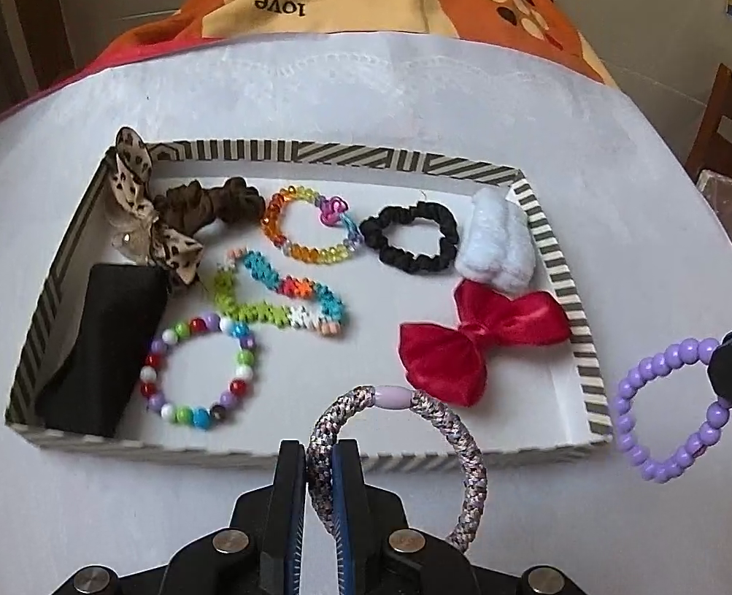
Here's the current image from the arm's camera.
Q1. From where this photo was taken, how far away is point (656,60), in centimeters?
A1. 71.8

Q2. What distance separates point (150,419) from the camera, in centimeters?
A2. 21.6

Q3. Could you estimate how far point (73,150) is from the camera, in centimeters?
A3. 31.4

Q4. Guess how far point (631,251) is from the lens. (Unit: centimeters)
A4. 37.4

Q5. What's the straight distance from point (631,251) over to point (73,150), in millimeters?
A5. 514

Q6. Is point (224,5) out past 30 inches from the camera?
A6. No

